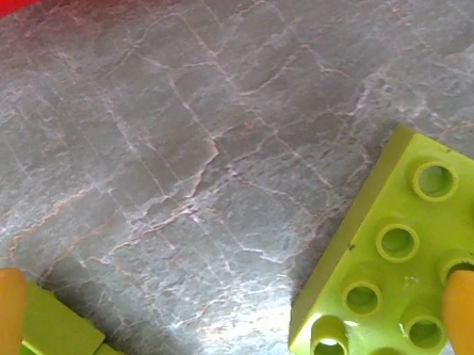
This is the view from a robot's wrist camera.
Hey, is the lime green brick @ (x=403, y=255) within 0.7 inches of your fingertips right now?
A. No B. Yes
A
